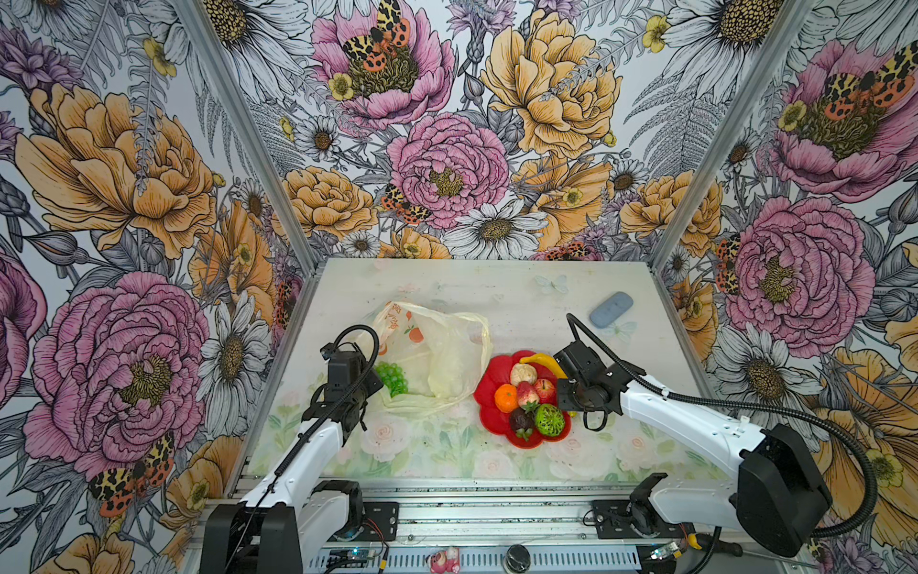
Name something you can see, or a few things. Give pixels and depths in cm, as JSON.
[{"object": "grey-blue oval case", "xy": [613, 307], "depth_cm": 108.8}]
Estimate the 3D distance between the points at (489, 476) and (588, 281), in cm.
69.4
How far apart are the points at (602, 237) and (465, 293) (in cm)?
49.0
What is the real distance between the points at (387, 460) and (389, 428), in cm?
7.5
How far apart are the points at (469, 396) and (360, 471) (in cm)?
29.5
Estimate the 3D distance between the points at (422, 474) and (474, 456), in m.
0.121
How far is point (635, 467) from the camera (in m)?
0.823
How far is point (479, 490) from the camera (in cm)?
82.1
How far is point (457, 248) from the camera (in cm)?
123.7
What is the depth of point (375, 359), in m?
0.673
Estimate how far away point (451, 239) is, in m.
1.200
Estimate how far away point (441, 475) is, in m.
0.817
